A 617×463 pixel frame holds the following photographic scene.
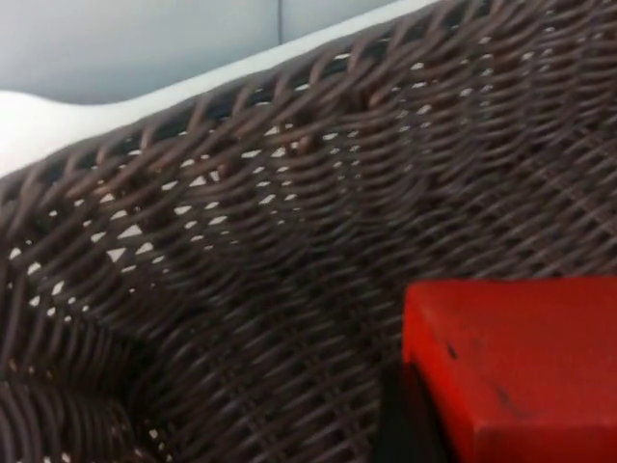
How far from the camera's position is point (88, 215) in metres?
0.147

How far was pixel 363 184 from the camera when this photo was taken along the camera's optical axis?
0.606 feet

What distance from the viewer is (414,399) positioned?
0.326 ft

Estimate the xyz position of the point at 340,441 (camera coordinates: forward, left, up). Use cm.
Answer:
(17.2, -0.8, -5.7)

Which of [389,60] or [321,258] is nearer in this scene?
[389,60]

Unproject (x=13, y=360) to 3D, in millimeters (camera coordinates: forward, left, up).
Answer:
(136, 68, -27)

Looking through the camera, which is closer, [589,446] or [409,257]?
[589,446]

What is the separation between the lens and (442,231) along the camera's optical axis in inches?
7.86

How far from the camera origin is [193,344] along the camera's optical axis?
0.181 metres

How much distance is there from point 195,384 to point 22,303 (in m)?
0.056

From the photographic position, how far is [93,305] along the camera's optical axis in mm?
163

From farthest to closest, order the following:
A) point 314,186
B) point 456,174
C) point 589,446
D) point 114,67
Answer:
point 114,67 > point 456,174 > point 314,186 > point 589,446

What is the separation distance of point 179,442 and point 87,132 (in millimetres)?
122

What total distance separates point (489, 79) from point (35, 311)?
0.143 m

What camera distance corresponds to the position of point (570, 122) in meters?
0.215

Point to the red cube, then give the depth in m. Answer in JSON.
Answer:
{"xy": [516, 362], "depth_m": 0.098}

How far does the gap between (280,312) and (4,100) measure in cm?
13.8

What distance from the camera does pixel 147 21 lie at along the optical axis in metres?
0.237
